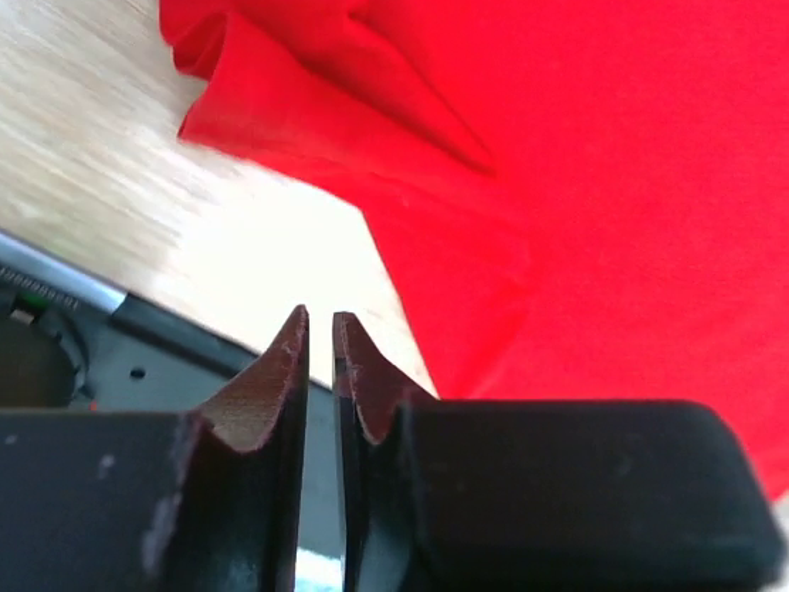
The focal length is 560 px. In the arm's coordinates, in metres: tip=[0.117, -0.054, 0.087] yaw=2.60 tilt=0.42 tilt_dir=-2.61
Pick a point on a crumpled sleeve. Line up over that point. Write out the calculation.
Crumpled sleeve: pixel (307, 95)
Where the gripper would land: (282, 204)
Offset right in the image: about 0.007 m
Offset up in the image: about 0.046 m
Image right, in the arm's axes = (cos(yaw), sin(yaw)) = (cos(2.60), sin(2.60)) = (-0.857, 0.516)
Image up, in the arm's axes = (-sin(yaw), cos(yaw)) = (-0.516, -0.857)
Move = offset right * image right + offset up * image up = 0.007 * (-0.857, 0.516) + 0.046 * (-0.516, -0.857) = (-0.030, -0.036) m
Goal = tip + move = (0.117, -0.054) + (-0.030, -0.036) = (0.087, -0.090) m
Length of the move = sqrt((-0.030)^2 + (-0.036)^2) = 0.047 m
Lined up before moving (within 0.02 m)? 0.047 >= 0.02, so no
